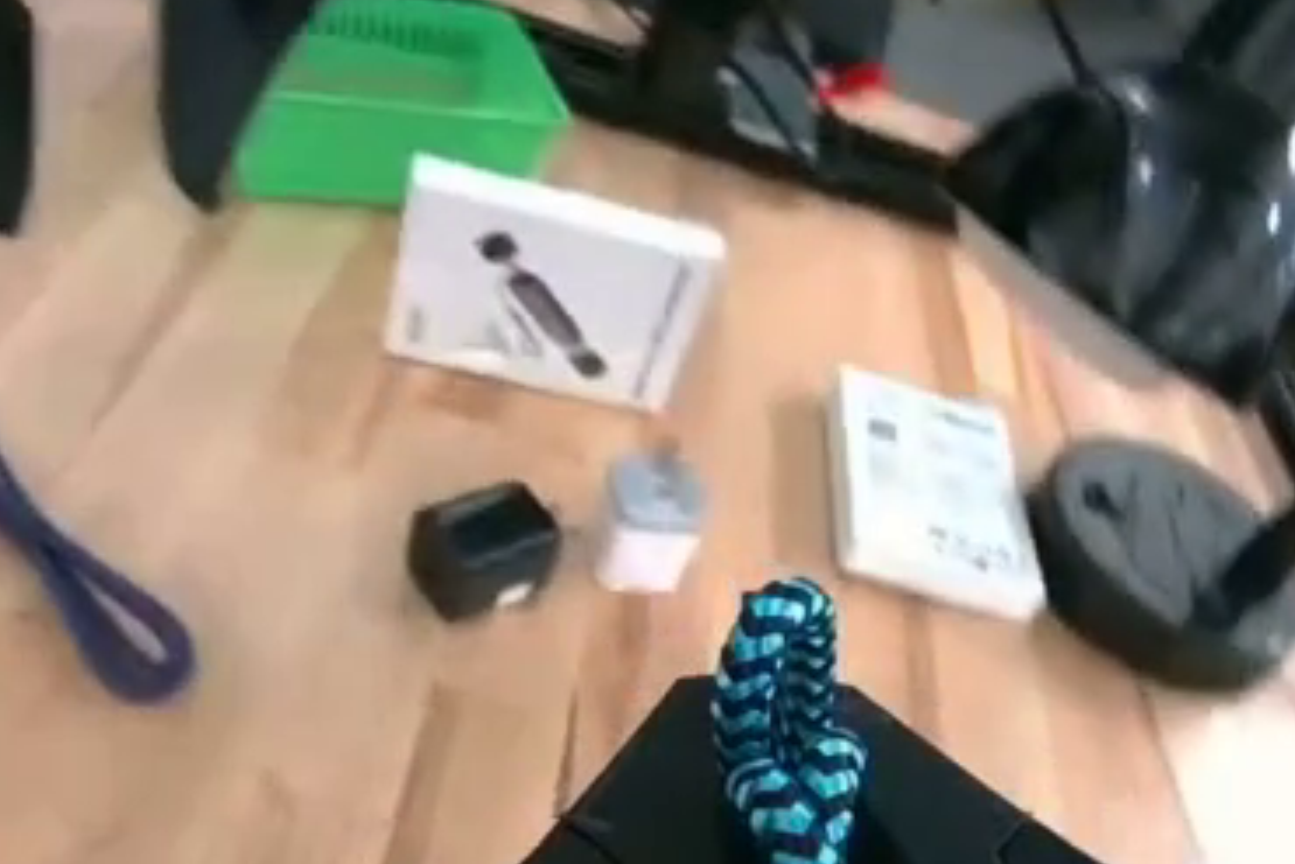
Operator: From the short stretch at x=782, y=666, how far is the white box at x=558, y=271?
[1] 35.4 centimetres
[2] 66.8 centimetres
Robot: [1] 35.4 centimetres
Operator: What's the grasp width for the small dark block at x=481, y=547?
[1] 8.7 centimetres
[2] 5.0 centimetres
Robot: [2] 5.0 centimetres
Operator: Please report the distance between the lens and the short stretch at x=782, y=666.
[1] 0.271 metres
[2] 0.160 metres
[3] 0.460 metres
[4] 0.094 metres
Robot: [4] 0.094 metres
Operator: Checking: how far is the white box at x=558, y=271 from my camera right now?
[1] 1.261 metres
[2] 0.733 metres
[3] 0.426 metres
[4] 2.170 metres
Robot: [3] 0.426 metres
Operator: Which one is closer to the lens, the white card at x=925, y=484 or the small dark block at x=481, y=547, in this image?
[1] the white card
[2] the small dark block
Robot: [2] the small dark block
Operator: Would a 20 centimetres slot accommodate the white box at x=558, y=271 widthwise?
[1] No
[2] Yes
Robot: [2] Yes
